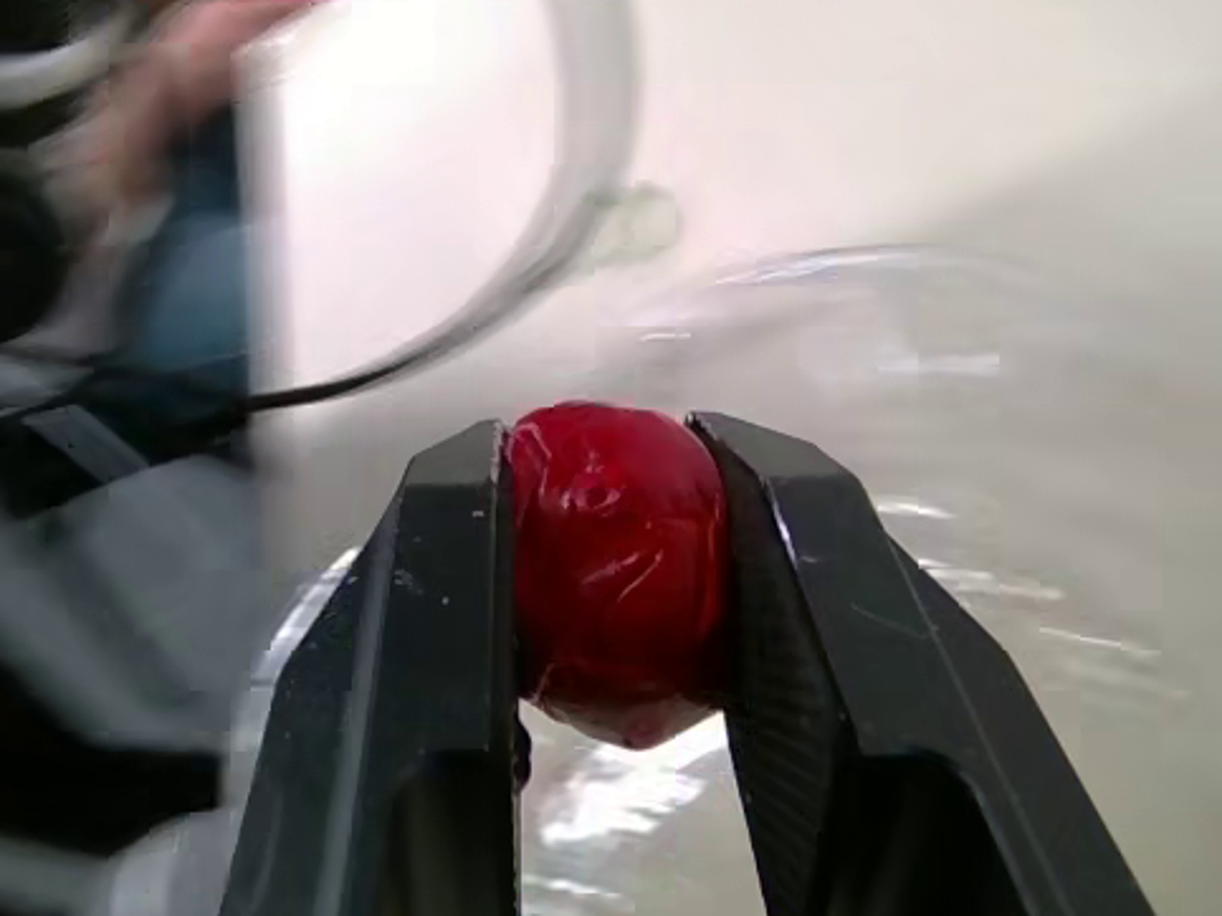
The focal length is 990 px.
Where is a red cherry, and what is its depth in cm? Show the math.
Location: (618, 487)
Opposite edges: (612, 408), (631, 747)
Size in pixels = sqrt((631 - 612)^2 + (747 - 408)^2) = 340 px
Real size: about 2.9 cm
Distance from the camera = focal length * real size / size in pixels = 990 * 2.9 / 340 = 8.4 cm
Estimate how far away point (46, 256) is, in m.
0.273
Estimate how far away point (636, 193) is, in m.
0.342
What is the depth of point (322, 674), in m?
0.063
